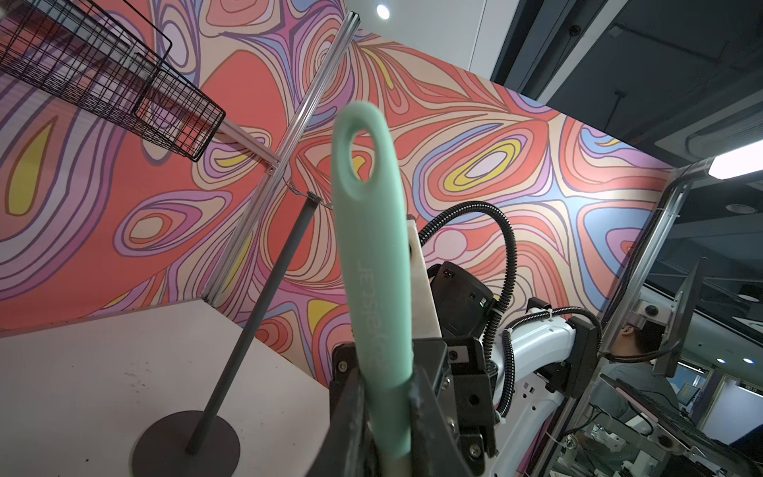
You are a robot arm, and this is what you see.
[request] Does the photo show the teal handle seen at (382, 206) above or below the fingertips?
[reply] Above
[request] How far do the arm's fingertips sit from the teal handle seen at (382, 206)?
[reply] Approx. 64 mm
